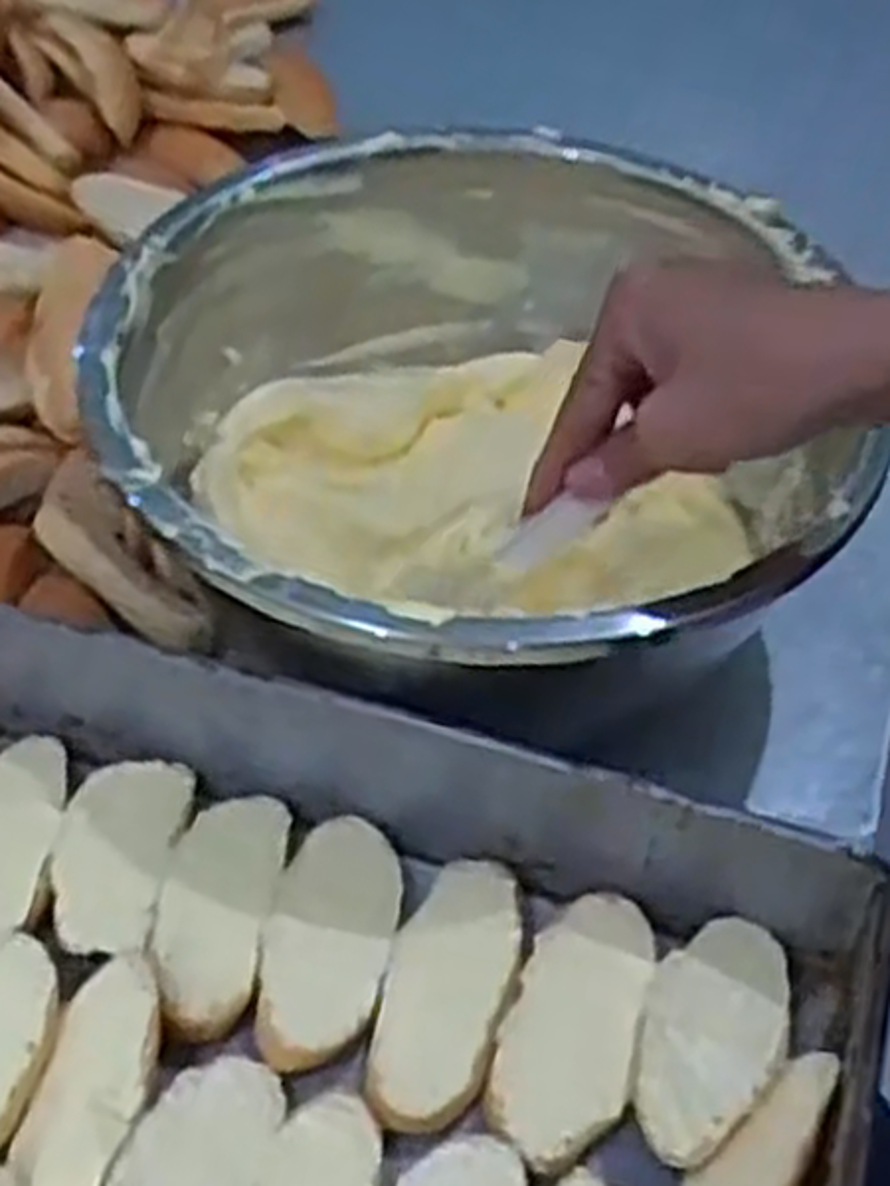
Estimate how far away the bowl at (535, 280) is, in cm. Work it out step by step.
Opposite edges: (87, 436), (889, 436)
True size ≈ 31.8 cm
Size in pixels = 889 − 87 = 802 px
Focal length ≈ 1550 px
Distance from the camera = focal length × true size / size in pixels = 1550 × 31.8 / 802 = 61.5 cm
